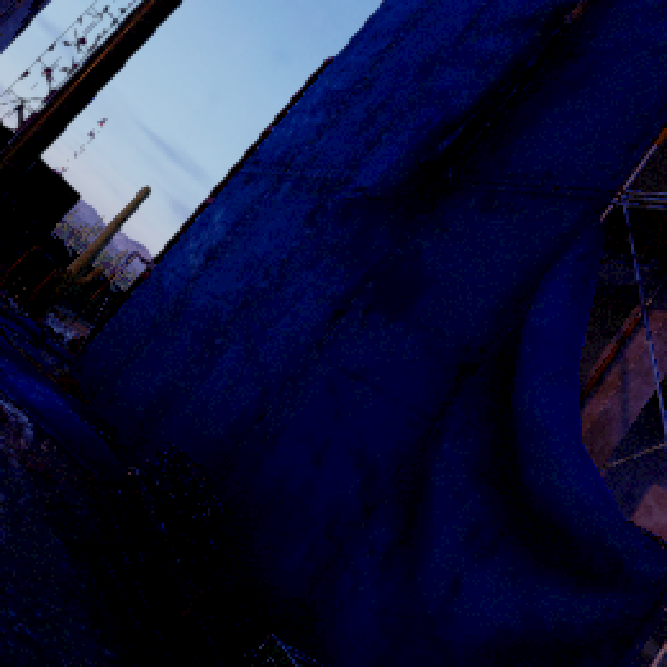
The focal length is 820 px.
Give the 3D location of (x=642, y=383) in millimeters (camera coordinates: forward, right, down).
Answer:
(11853, 4292, 619)

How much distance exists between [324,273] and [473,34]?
6693 mm

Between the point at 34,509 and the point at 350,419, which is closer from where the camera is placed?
the point at 34,509

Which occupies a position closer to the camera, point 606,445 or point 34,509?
point 34,509

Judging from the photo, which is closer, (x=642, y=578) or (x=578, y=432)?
(x=642, y=578)

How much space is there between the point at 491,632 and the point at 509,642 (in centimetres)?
20

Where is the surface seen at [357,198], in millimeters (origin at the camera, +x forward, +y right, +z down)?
(17342, 503, -2948)

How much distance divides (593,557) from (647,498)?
27.1 feet

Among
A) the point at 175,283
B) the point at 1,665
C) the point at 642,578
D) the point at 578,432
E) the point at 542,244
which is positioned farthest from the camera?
the point at 175,283

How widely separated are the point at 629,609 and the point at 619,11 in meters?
11.0

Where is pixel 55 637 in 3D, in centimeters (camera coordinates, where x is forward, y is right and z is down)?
(776, -255, 271)

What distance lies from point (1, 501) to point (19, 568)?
1.55 metres

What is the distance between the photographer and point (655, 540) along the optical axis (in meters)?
7.89

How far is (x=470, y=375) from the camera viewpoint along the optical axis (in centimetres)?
1105

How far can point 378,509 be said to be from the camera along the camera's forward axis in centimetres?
1070

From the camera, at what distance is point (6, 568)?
27.1 ft

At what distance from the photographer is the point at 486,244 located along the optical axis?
12.7m

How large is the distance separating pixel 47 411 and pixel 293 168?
9696 mm

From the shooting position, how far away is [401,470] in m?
10.9

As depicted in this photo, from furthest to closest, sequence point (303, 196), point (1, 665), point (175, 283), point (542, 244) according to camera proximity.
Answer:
point (175, 283) > point (303, 196) > point (542, 244) > point (1, 665)

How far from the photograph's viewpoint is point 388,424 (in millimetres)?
11651

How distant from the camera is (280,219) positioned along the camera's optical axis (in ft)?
65.1

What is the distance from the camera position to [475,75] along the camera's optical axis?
54.1 feet
